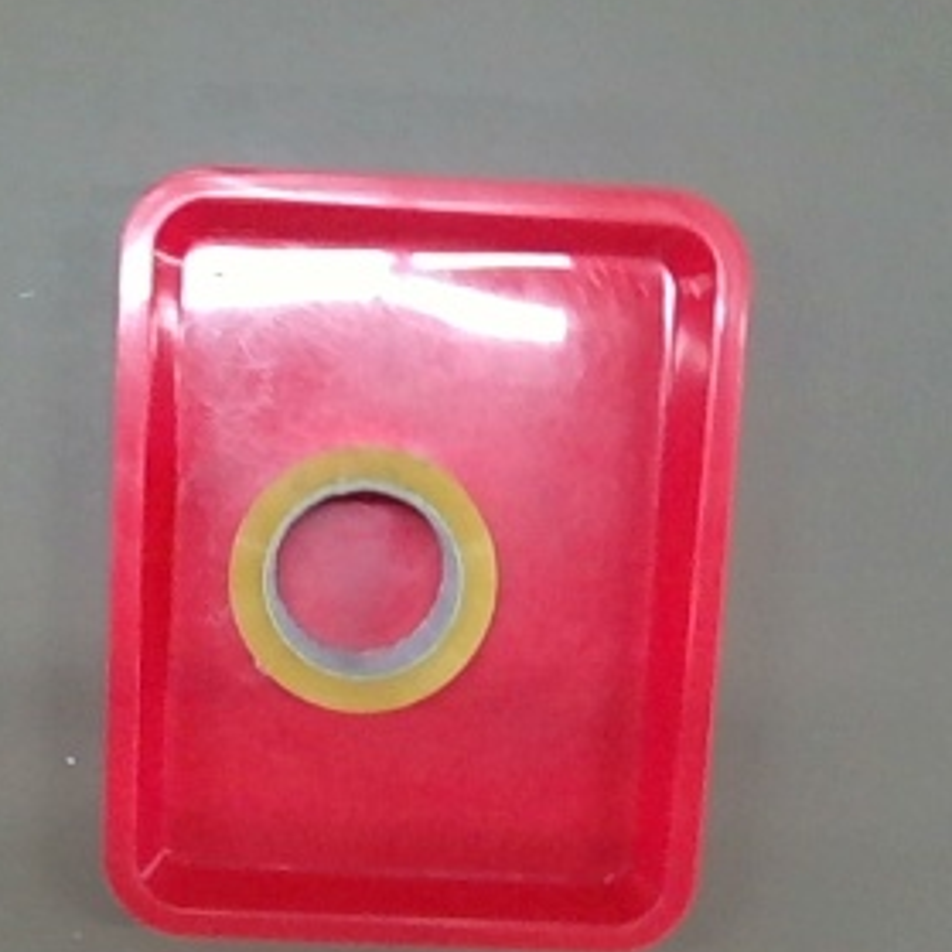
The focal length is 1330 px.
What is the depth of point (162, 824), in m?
0.61
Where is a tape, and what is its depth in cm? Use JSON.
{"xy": [339, 677], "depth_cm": 57.4}
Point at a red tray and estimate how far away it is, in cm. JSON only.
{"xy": [527, 346], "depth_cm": 58.0}
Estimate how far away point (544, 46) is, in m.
0.56
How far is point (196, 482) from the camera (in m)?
0.59
